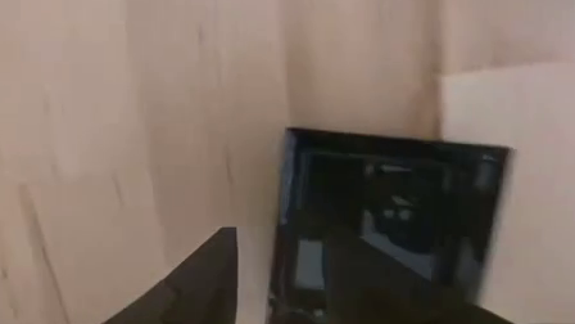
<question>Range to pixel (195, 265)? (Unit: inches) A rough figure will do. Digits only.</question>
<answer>3</answer>
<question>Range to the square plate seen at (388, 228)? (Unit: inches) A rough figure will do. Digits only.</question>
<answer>5</answer>
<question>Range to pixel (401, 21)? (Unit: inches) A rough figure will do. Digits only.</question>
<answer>5</answer>
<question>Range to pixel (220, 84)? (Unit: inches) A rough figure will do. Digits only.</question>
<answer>5</answer>
